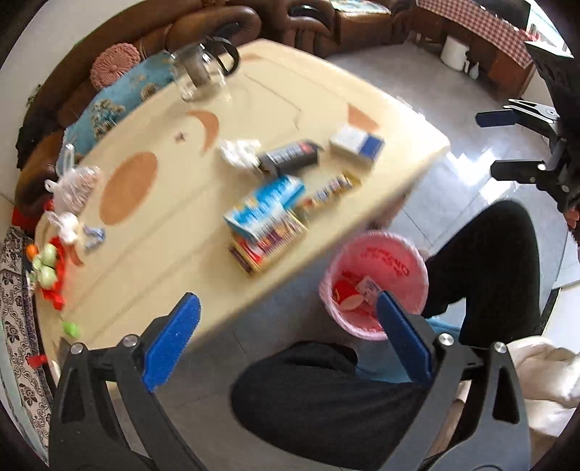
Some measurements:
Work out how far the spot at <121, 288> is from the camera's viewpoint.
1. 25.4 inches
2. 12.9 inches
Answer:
2
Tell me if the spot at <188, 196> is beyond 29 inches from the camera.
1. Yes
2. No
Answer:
2
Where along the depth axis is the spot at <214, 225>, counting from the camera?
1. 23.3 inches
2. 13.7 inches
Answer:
2
